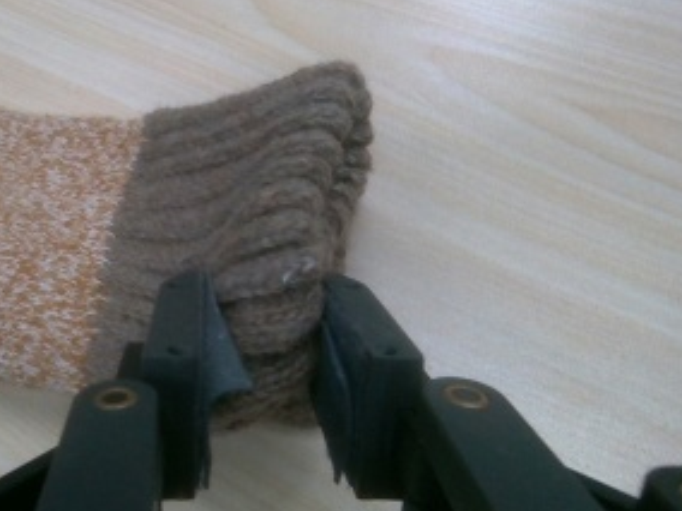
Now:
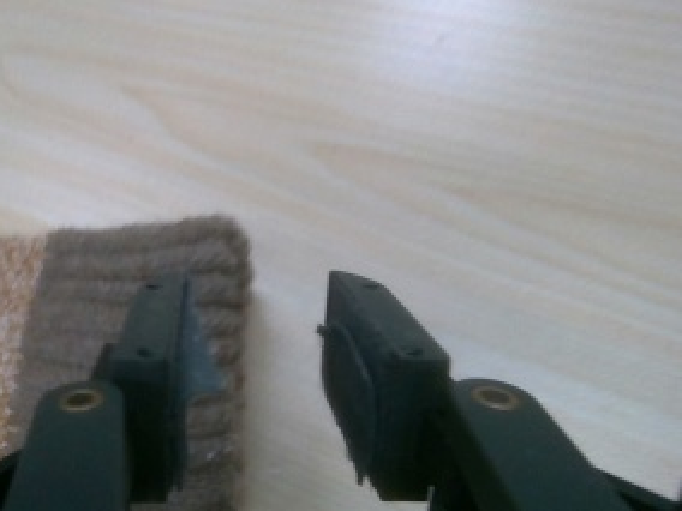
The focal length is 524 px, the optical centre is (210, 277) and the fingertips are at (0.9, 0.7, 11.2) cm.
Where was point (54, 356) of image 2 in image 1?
[151, 234]
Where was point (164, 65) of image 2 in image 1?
out of view
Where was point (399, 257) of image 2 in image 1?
[518, 172]
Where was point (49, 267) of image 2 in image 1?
[146, 150]
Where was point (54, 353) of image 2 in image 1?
[150, 231]
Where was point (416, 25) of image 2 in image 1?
out of view
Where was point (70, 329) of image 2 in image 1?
[168, 205]
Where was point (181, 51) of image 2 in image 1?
out of view
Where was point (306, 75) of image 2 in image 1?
out of view
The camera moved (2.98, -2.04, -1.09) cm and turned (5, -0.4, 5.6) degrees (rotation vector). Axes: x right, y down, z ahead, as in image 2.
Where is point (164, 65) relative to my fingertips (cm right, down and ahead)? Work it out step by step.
In image 1: out of view, so can't triangulate
Estimated depth ≈ 22.2 cm
Right of the camera = (x − centre x) × depth / focal length = (164 − 210) × 22.2 / 524 = -1.9 cm
Down from the camera = (y − centre y) × depth / focal length = (65 − 277) × 22.2 / 524 = -9.0 cm
From the fingertips = (right, down, depth) − fingertips = (-1.9, -9.0, 22.2) − (0.9, 0.7, 11.2) = (-2.8, -9.7, 11.0) cm
Between the fingers? no
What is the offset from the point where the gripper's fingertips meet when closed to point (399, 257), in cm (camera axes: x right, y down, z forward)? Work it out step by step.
In image 1: (518, 172)
Lens distortion: small
Corrected for the turn = (518, 172) rotated by (-5, 0.4, -5.6) degrees = (509, 189)
Shift in x = 509 − 399 = 110 px
Pixels from centre = 509 − 210 = 299 px
Depth = (focal length × move right − pixels from centre × move ahead) / shift = (524 × 2.98 − 299 × (-1.09)) / 110 = (1561.52 − (-325.91)) / 110 = 1887.43 / 110 = 17.2 cm
Right of the camera = (x − centre x) × depth / focal length = (399 − 210) × 17.2 / 524 = 6.2 cm
Down from the camera = (y − centre y) × depth / focal length = (257 − 277) × 17.2 / 524 = -0.7 cm
From the fingertips = (right, down, depth) − fingertips = (6.2, -0.7, 17.2) − (0.9, 0.7, 11.2) = (5.3, -1.4, 6.0) cm
Between the fingers? no
